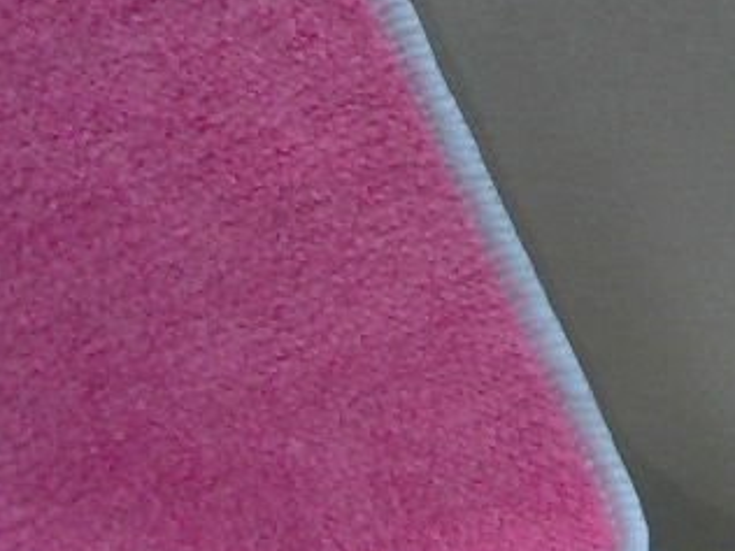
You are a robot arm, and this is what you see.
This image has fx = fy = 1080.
does the point at (159, 507) exceed 10 cm in distance from the camera
=> Yes.
The point at (489, 268) is how far from the camera? (in centimeters)
=> 19.5
If I'm looking through this camera, how far away is the point at (301, 231)? (in centimeters)
=> 20.0
camera to the point at (491, 501) distance pls
(in centimeters)
=> 20.3
Can you tell how far the point at (477, 136) is from the camera? (in centimeters)
=> 19.5
what's the real distance the point at (477, 136) to the point at (303, 484)
(in centimeters)
=> 7.3
At what distance from the camera does the point at (303, 484) appear? (in centimeters)
=> 20.9
